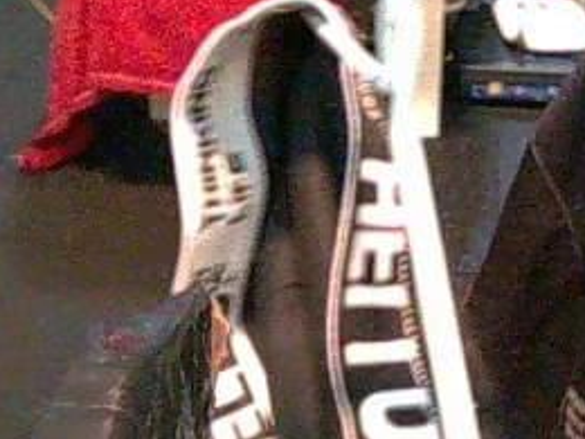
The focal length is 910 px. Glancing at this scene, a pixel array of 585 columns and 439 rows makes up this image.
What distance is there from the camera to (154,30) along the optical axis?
1.214m

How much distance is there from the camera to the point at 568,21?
1.553m

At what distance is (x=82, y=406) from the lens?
8.0 cm

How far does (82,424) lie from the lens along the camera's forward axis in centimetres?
7.8

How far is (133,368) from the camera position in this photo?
85 millimetres

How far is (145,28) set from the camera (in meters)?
1.214
